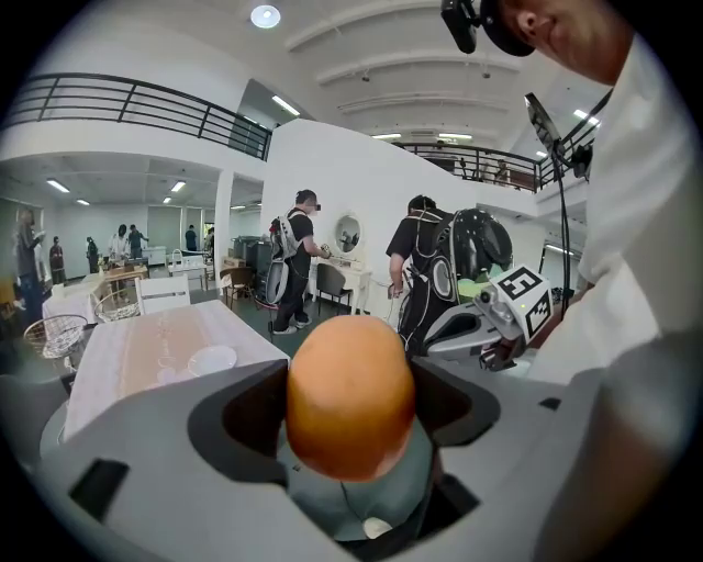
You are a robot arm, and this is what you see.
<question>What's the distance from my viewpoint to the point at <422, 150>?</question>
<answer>3.3 m</answer>
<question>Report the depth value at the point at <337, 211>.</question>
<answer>2.5 m</answer>
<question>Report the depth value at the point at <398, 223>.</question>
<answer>2.2 m</answer>
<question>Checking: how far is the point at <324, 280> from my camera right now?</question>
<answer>2.2 m</answer>
